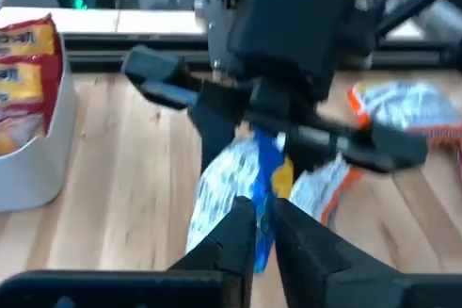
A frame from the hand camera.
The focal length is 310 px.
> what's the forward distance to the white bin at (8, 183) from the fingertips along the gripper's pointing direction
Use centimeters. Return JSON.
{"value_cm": 13.1}
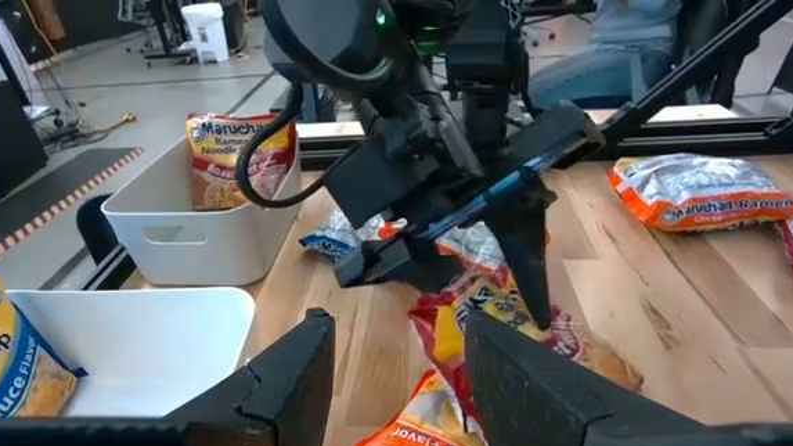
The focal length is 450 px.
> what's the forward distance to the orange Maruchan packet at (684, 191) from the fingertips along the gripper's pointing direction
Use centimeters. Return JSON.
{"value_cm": 30.2}
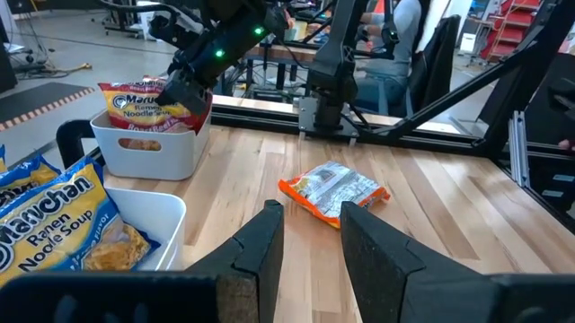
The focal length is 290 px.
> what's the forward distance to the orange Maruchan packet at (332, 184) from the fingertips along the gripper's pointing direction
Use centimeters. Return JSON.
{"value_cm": 28.8}
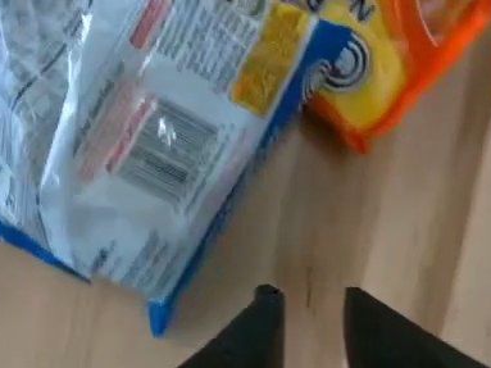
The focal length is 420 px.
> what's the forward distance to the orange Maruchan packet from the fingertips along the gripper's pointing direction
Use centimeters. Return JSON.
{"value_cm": 8.2}
